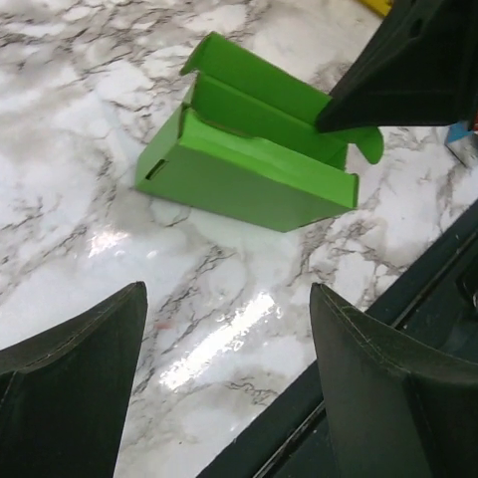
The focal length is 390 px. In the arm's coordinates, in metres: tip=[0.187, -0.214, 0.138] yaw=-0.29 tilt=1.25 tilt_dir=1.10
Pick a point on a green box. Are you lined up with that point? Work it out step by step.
Green box: pixel (239, 153)
Going straight down, the gripper lands at: (144, 326)
Gap right in the picture ≈ 0.023 m
Gap up in the picture ≈ 0.086 m
Picture right, in the arm's axes = (cos(yaw), sin(yaw)) = (cos(-0.29), sin(-0.29)) = (0.958, -0.286)
Picture up, in the arm's axes = (-sin(yaw), cos(yaw)) = (0.286, 0.958)
Move = gap right * picture right + gap up * picture up = 0.023 * (0.958, -0.286) + 0.086 * (0.286, 0.958) = (0.047, 0.076) m
New position = tip + move = (0.187, -0.214) + (0.047, 0.076) = (0.234, -0.138) m
Length of the move = sqrt(0.047^2 + 0.076^2) = 0.089 m
Lined up (within 0.02 m)? 0.089 >= 0.02, so no
